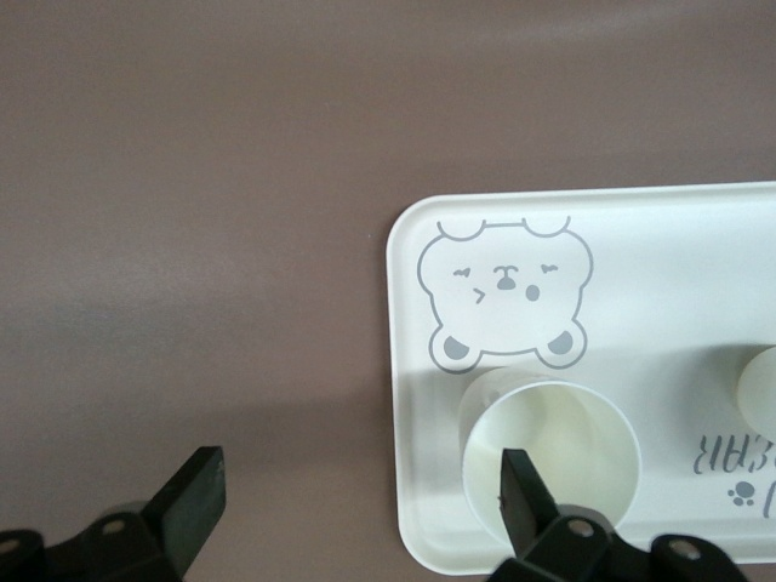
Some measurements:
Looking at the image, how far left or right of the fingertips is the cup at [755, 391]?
Right by 21.7 centimeters.
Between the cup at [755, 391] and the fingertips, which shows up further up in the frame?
The cup at [755, 391].
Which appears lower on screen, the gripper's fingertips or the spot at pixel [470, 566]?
The spot at pixel [470, 566].
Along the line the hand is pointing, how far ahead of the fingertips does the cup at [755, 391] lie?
Approximately 10.1 centimeters.
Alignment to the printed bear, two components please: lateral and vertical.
Right by 7.7 centimeters, then up by 5.9 centimeters.
